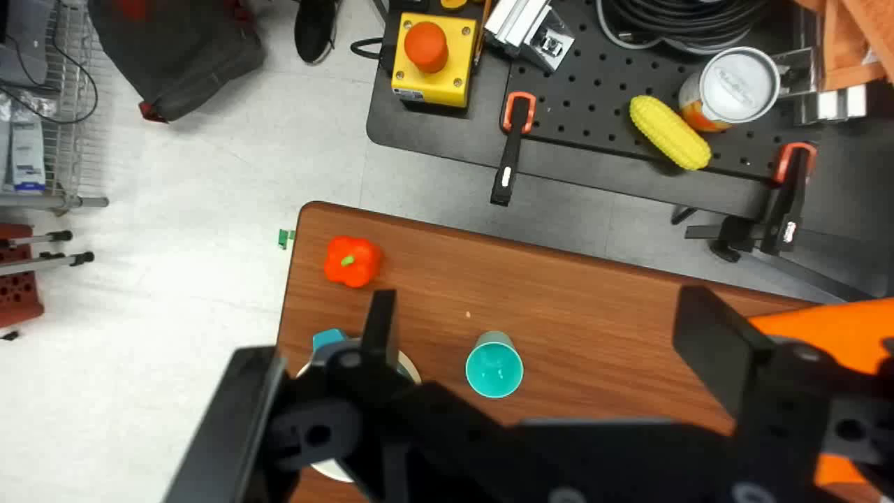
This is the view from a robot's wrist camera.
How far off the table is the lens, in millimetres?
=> about 506 millimetres
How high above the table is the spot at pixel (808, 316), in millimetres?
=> about 18 millimetres
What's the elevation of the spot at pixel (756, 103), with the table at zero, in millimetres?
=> about 15 millimetres
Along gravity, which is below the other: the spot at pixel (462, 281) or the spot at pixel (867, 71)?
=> the spot at pixel (462, 281)
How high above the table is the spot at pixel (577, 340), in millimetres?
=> about 0 millimetres
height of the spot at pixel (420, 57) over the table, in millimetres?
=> about 31 millimetres
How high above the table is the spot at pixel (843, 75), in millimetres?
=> about 16 millimetres
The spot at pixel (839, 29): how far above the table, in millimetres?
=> about 19 millimetres
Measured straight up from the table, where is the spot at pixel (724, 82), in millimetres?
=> about 15 millimetres
